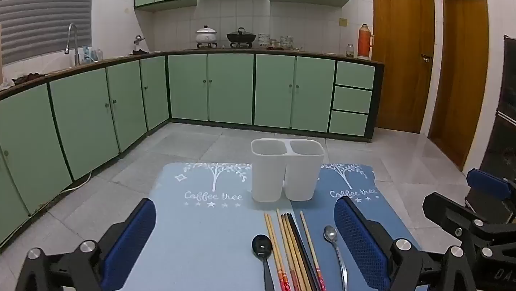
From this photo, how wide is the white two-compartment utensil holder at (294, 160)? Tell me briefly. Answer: Just about 143 mm.
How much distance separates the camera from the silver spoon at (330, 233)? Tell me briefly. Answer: Looks like 373 mm.
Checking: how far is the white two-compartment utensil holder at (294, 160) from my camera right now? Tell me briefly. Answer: Around 434 mm.
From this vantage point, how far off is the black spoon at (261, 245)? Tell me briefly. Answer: 349 mm from the camera.
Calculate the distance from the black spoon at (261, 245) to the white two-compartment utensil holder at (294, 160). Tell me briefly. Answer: About 177 mm.
